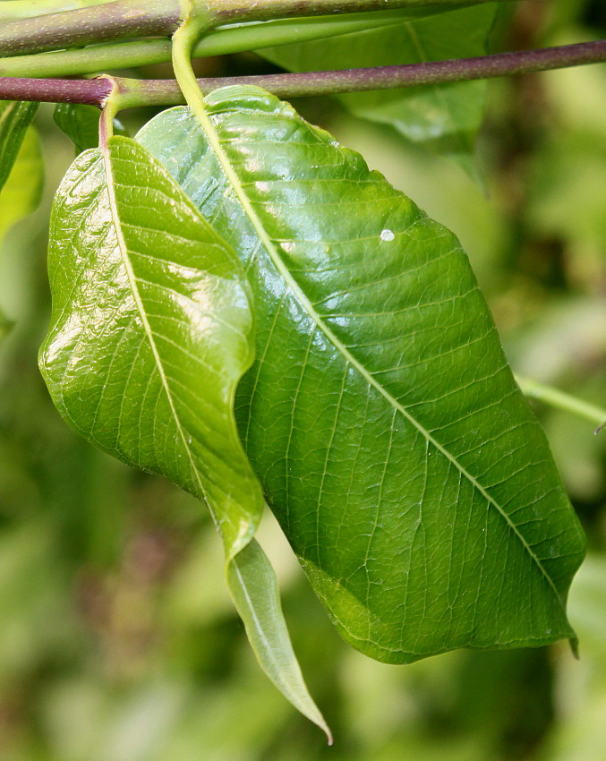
How long is the leaf midrib at 335,340, measured along its longest visible side?
8.8 cm
Length of the large green leaf at 161,356?
8.7 cm
In this picture, how far from the camera is the leaf midrib at 335,340?
17.5 cm
Pick the farther one: the small background leaf at 415,104 or the large green leaf at 161,356.
The small background leaf
